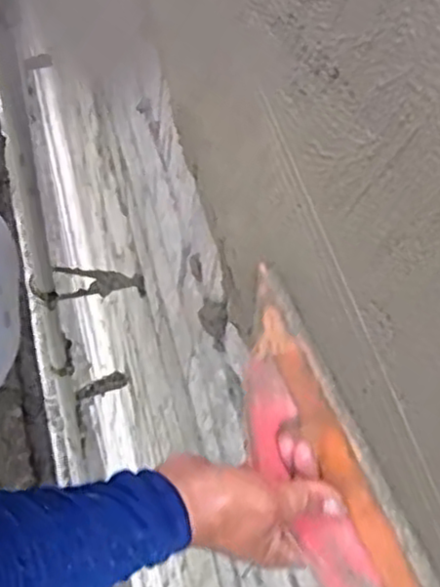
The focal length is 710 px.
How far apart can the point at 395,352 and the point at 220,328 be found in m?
0.673

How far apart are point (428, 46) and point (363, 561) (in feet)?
1.152

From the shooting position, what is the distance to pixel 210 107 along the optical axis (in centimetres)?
77.9

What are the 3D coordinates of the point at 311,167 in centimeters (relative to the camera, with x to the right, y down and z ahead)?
(6.6, -9.2, 51.7)

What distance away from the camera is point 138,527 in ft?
1.565

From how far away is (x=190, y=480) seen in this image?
0.519 metres

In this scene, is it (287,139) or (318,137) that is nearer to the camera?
(318,137)

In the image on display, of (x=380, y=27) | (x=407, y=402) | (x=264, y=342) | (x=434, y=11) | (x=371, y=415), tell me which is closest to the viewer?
(x=434, y=11)

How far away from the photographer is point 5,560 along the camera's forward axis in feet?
1.368

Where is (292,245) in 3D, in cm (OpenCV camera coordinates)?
(5.8, -4.0, 58.6)

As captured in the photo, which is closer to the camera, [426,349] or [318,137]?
[426,349]

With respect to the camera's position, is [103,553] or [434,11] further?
[103,553]

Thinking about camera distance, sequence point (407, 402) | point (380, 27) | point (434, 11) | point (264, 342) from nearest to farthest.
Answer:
point (434, 11) < point (380, 27) < point (407, 402) < point (264, 342)

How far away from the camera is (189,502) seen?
0.508 m

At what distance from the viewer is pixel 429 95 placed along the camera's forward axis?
0.356m

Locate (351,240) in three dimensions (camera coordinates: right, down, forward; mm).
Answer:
(85, -35, 473)

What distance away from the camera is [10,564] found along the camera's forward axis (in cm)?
41.7

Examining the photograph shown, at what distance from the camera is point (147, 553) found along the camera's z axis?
1.585 ft

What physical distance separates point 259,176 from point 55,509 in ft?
1.067

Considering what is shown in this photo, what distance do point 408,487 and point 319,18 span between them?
306 mm

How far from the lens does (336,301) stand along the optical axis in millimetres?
524

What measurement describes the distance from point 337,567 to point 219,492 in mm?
96

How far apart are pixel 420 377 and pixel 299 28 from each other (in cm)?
24.9
